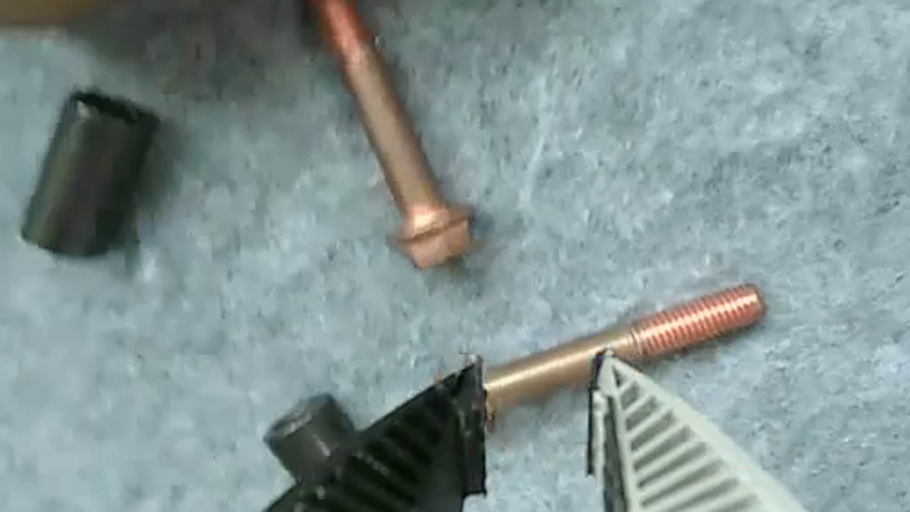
The length of the loose sleeve seen at 87,172 is what? Round it.

I'd put the loose sleeve seen at 87,172 at 4 centimeters.

Please report the distance between the lens and the bolt seen at 657,328. Round it.

Depth: 18 centimeters.

